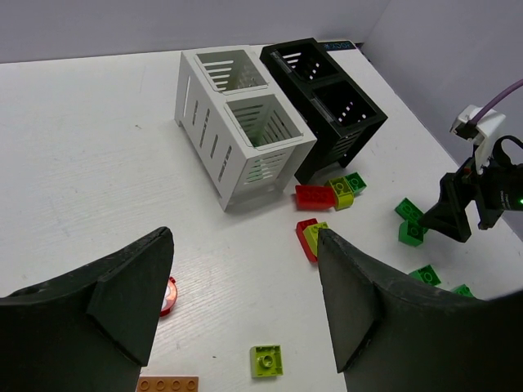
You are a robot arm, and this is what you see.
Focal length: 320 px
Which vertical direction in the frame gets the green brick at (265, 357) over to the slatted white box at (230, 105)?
up
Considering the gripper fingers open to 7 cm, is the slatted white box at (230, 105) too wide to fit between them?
yes
